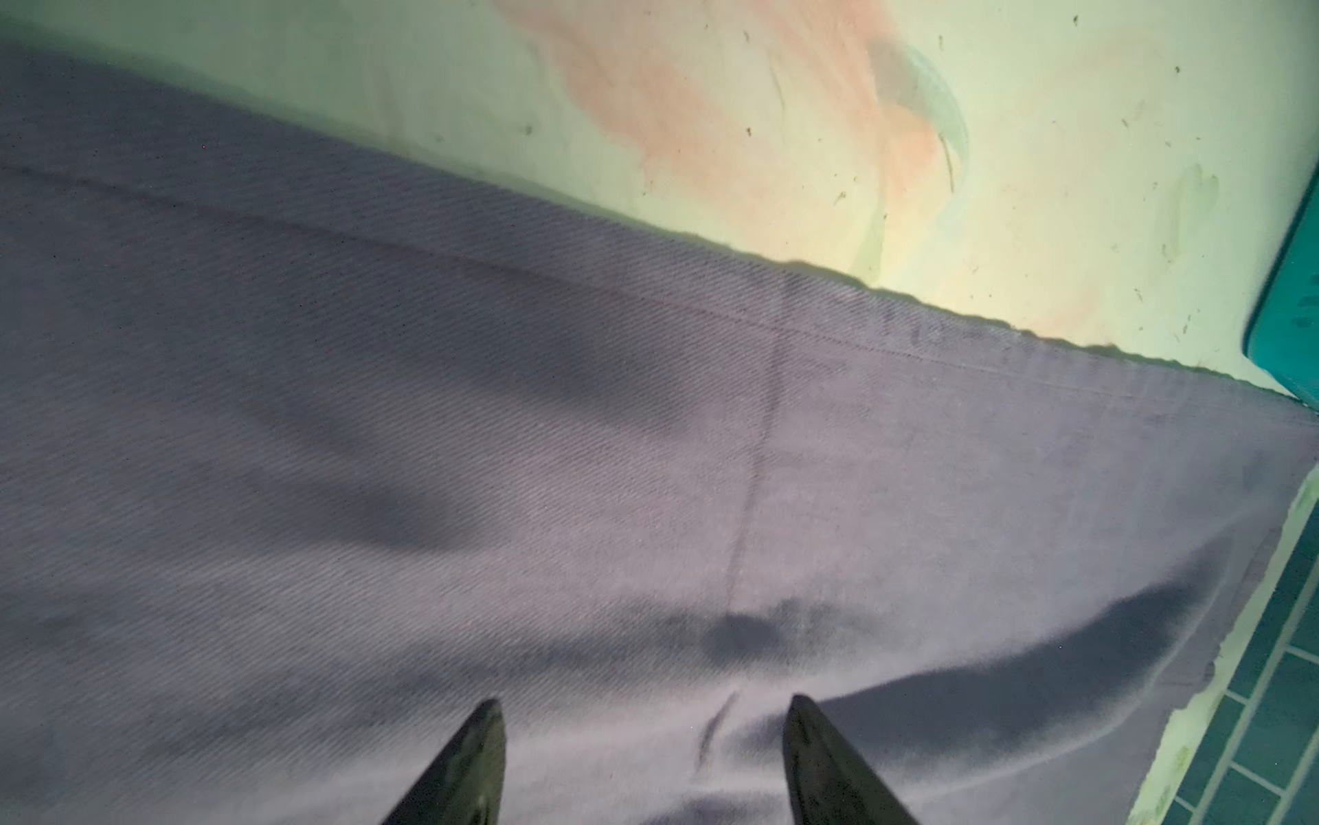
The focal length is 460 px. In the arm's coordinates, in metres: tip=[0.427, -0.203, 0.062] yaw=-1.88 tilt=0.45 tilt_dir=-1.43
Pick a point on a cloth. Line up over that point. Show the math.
Cloth: pixel (428, 442)
Spot straight below the gripper: (576, 589)
Error right in the image: about -0.034 m
Error up in the image: about 0.045 m
Image right, in the arm's axes = (cos(yaw), sin(yaw)) = (cos(-1.88), sin(-1.88)) = (-0.304, -0.953)
Image up, in the arm's axes = (-sin(yaw), cos(yaw)) = (0.953, -0.304)
Move = error right * image right + error up * image up = -0.034 * (-0.304, -0.953) + 0.045 * (0.953, -0.304) = (0.053, 0.019) m
Goal = tip + move = (0.427, -0.203) + (0.053, 0.019) = (0.480, -0.184) m
Length of the move = sqrt(0.053^2 + 0.019^2) = 0.056 m
Lined up before the move (within 0.02 m)? 0.056 >= 0.02, so no
